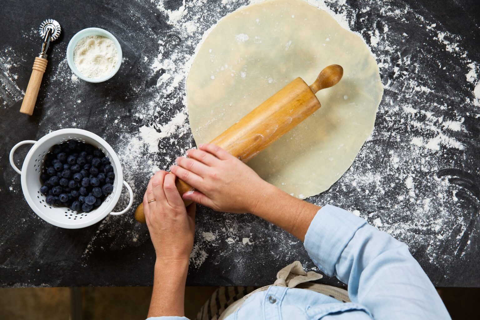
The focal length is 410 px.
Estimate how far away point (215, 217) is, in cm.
77.2
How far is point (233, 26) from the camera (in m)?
0.755
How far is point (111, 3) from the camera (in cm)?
76.3
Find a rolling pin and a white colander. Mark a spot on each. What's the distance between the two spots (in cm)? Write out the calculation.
Rolling pin: at (268, 122), depth: about 67.5 cm
White colander: at (36, 182), depth: about 65.6 cm
Gap across the image: about 39.0 cm
Depth gap = 67.5 - 65.6 = 1.9 cm
Total distance = sqrt(gap across the image^2 + depth gap^2) = sqrt(39.0^2 + 1.9^2) = 39.0 cm
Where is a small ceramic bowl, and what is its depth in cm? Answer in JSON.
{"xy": [83, 35], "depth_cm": 72.1}
